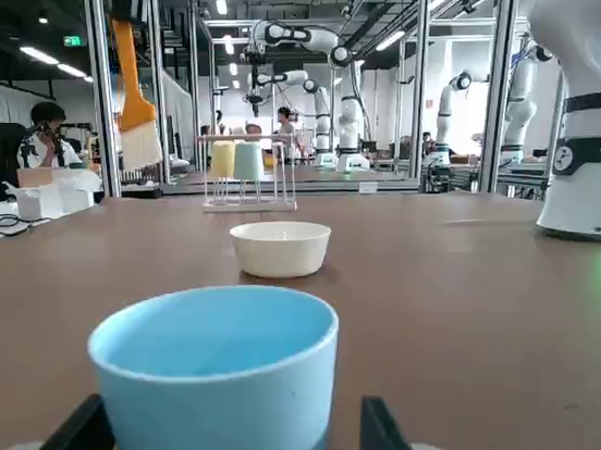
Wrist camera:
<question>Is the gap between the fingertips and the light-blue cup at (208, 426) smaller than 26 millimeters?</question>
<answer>no</answer>
